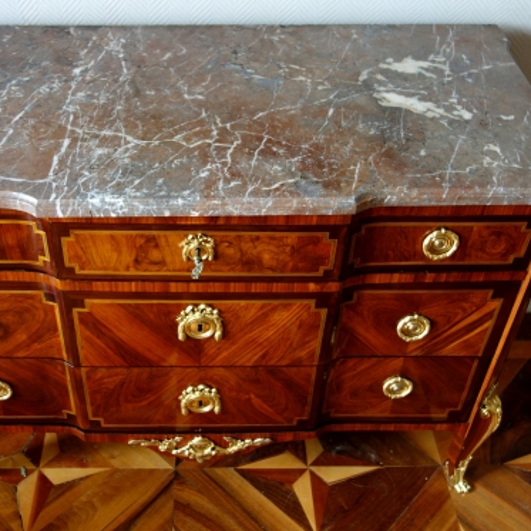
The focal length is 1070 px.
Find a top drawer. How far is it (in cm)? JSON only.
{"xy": [185, 245], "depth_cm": 164.0}
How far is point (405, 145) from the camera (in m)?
1.666
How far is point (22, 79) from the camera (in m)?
1.822
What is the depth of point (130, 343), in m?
1.805
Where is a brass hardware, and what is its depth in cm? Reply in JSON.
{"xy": [201, 446], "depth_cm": 200.8}
